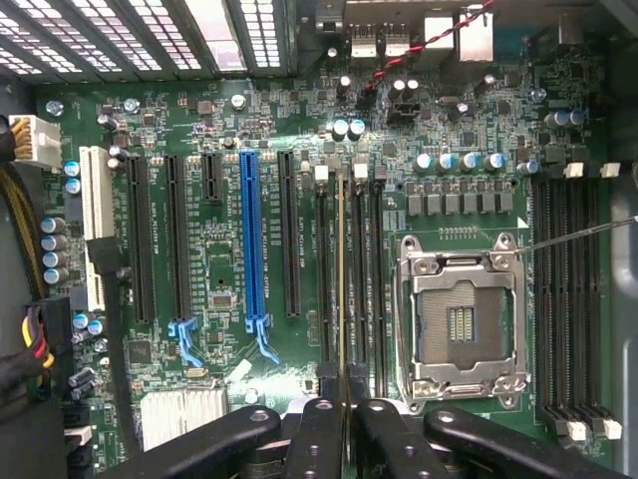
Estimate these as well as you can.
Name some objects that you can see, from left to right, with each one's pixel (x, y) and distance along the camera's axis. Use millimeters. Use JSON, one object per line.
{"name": "cylindrical capacitor", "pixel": [49, 242], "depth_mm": 208}
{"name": "cylindrical capacitor", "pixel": [49, 225], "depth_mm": 208}
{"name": "cylindrical capacitor", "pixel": [51, 259], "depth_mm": 208}
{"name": "cylindrical capacitor", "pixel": [52, 276], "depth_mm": 208}
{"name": "cylindrical capacitor", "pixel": [73, 186], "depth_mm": 208}
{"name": "cylindrical capacitor", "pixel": [86, 374], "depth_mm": 214}
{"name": "white PCI slot", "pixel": [96, 183], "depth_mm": 203}
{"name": "cylindrical capacitor", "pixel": [110, 124], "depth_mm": 208}
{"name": "black PCIe slot", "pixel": [139, 227], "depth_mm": 211}
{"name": "black PCIe slot", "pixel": [178, 258], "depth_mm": 212}
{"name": "blue PCIe slot", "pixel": [257, 319], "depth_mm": 211}
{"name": "black PCIe slot", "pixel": [287, 178], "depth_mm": 214}
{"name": "cylindrical capacitor", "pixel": [340, 128], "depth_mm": 213}
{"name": "cylindrical capacitor", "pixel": [356, 129], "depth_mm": 212}
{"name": "red wire", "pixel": [378, 76], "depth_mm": 192}
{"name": "cylindrical capacitor", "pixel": [398, 87], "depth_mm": 208}
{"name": "cylindrical capacitor", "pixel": [445, 162], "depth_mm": 215}
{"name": "cylindrical capacitor", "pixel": [469, 161], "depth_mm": 215}
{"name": "cylindrical capacitor", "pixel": [488, 81], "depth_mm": 210}
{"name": "cylindrical capacitor", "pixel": [494, 162], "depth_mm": 216}

